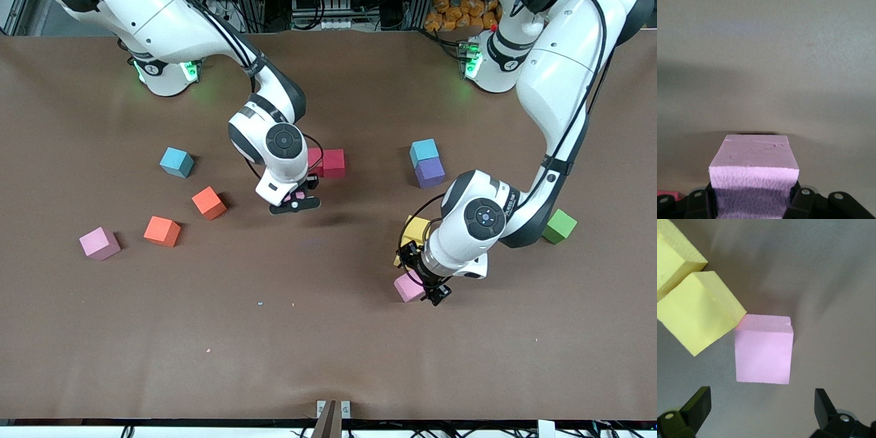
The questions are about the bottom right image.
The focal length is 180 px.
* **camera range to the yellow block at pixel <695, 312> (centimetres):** 17.0
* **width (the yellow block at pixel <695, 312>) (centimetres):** 8.0
